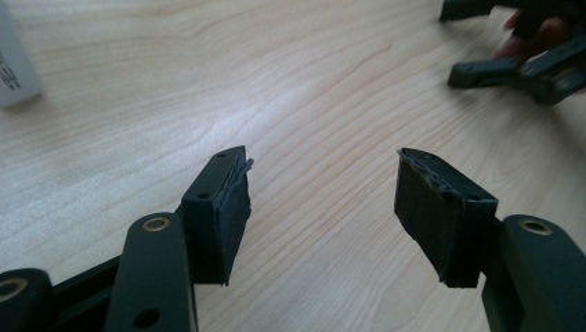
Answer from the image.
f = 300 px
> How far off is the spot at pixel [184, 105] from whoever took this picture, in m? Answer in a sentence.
That's 0.143 metres.
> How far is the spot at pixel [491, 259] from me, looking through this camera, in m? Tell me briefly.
0.070 metres from the camera.
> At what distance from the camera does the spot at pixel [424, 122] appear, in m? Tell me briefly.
Maybe 0.218 metres.
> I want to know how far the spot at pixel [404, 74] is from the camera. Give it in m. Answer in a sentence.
I'd say 0.224 metres.
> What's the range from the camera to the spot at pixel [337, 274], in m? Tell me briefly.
Close to 0.151 metres.
